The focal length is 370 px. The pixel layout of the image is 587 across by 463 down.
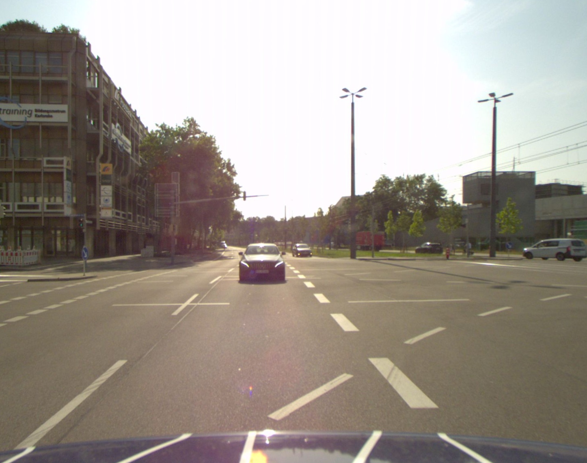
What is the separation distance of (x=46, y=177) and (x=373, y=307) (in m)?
33.7

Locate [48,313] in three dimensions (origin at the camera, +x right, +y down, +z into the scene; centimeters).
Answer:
(-596, 197, 825)

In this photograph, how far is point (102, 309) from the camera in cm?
874

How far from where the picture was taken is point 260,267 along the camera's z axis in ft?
45.4

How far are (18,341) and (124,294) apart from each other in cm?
525

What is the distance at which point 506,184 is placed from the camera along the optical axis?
65901 mm

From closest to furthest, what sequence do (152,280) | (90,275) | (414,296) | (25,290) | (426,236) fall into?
1. (414,296)
2. (25,290)
3. (152,280)
4. (90,275)
5. (426,236)

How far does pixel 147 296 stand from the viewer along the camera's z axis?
10923 mm

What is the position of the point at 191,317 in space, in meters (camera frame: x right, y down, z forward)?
(-2.32, 1.93, 7.99)

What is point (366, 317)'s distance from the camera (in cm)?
817

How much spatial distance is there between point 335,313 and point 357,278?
718 centimetres

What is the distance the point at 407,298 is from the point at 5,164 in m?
36.4

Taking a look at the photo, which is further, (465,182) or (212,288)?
(465,182)

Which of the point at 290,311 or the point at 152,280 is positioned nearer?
the point at 290,311

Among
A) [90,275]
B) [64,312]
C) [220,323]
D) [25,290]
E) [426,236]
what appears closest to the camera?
[220,323]

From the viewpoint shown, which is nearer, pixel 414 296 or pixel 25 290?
pixel 414 296

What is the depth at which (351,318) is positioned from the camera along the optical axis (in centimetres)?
804

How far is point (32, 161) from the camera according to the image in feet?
105

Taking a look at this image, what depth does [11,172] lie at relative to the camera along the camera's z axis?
3024 cm

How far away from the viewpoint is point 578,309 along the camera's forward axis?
29.8ft

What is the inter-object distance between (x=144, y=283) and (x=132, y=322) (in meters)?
7.27

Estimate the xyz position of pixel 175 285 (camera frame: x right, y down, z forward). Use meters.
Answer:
(-4.51, 2.05, 13.45)

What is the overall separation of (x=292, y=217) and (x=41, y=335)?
203 feet
